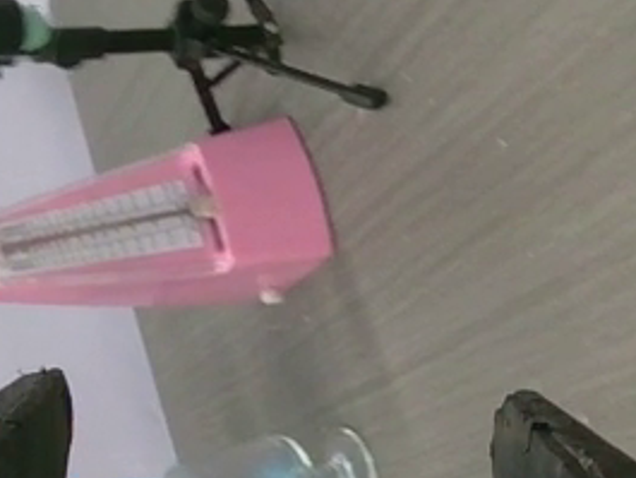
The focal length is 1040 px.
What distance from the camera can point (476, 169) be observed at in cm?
50.5

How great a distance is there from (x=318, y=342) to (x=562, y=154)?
9.98 inches

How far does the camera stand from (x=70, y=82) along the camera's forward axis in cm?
99.0

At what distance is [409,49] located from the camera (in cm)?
53.6

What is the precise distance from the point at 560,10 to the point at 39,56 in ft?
0.868

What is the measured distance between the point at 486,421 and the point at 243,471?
14.9 centimetres

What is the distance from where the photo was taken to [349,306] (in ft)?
2.034

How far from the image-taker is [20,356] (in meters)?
0.961

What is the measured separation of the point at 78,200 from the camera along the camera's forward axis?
588 millimetres

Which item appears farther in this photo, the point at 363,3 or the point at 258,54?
the point at 258,54

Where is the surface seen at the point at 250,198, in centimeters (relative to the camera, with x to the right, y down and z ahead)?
(-4.0, -2.3, 61.3)

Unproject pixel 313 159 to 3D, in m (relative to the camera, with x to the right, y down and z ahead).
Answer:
(-0.003, -0.047, 0.632)

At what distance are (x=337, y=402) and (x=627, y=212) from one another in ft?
0.892

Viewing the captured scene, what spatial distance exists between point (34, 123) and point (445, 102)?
2.115 ft

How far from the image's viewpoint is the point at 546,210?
46.8cm

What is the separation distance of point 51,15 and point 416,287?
59.3cm

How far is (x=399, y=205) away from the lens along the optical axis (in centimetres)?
56.4

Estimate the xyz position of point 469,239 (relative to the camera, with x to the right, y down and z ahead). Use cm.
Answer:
(7.5, 0.0, 51.7)

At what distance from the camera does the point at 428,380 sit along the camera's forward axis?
56.4 cm
